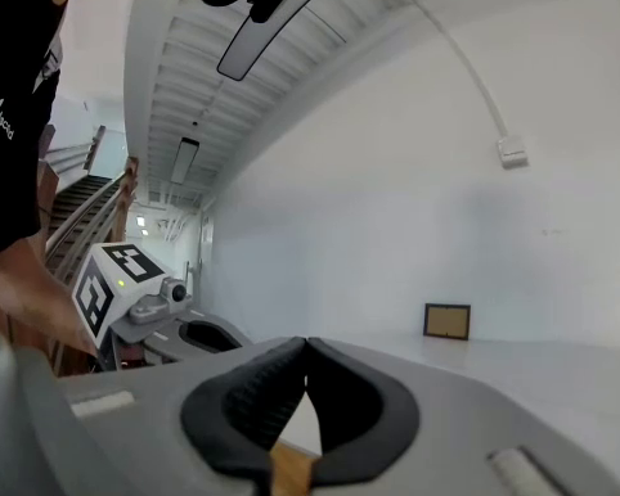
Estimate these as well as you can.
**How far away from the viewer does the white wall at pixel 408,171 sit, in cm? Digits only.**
72.2

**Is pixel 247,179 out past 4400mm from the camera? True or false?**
false

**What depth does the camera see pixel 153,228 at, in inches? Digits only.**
161.9

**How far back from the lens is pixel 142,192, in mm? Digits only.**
3326

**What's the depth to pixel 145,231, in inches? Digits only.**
160.0

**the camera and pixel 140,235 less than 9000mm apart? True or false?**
true

